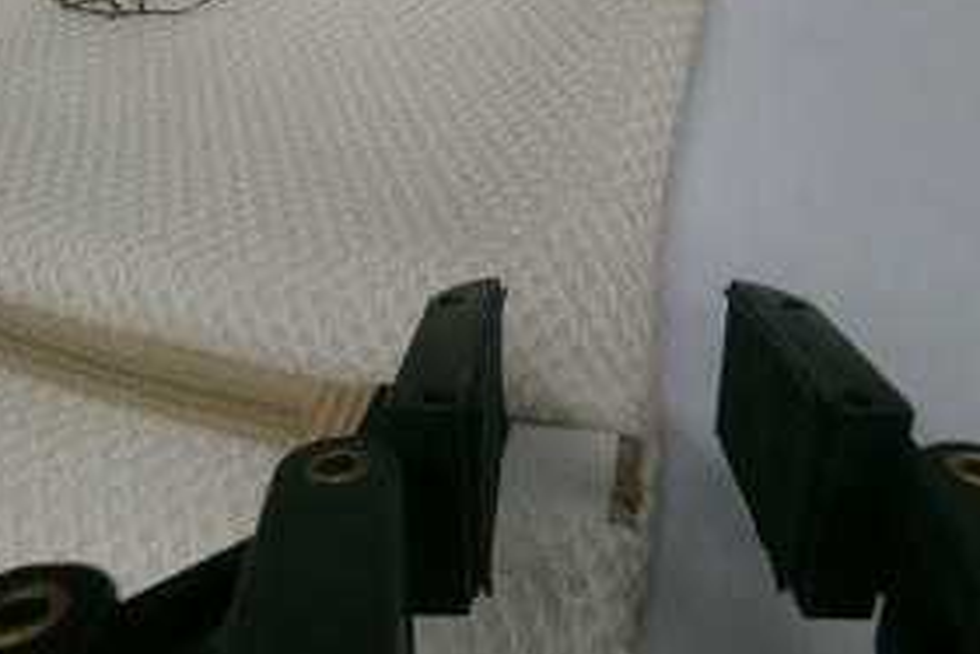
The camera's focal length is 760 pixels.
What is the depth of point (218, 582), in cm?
6.5
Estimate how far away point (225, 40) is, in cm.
19.4
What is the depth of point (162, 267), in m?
0.139
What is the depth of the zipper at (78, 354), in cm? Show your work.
Actual size ≈ 1.2 cm
Edges: (71, 386), (87, 322)
Apparent size = √((87 - 71)² + (386 - 322)²) = 66 px
Distance from the camera = focal length · actual size / apparent size = 760 · 1.2 / 66 = 13.8 cm
